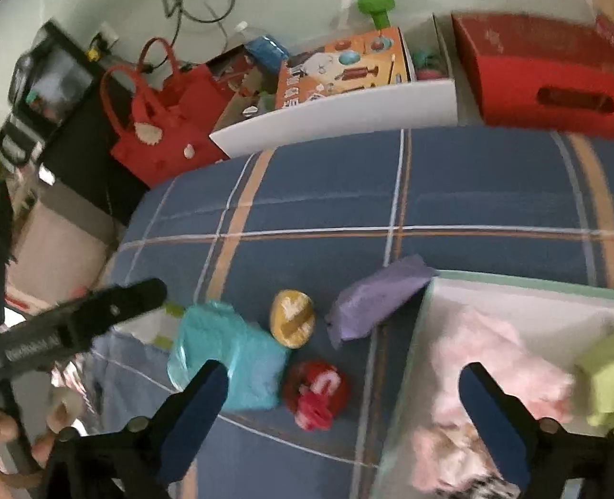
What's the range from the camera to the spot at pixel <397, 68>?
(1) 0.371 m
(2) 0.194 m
1
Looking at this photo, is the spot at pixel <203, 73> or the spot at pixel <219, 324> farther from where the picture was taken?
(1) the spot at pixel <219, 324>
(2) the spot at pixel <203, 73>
2
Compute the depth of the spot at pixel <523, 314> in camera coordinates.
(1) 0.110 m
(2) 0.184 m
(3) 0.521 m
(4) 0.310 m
2
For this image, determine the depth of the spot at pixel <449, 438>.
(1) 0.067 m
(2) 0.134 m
2
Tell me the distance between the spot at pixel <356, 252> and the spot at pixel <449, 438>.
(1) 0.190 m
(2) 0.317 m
1
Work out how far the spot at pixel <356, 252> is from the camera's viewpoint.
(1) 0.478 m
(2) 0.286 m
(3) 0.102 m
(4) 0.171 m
2
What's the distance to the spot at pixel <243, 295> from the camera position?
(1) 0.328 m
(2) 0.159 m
1
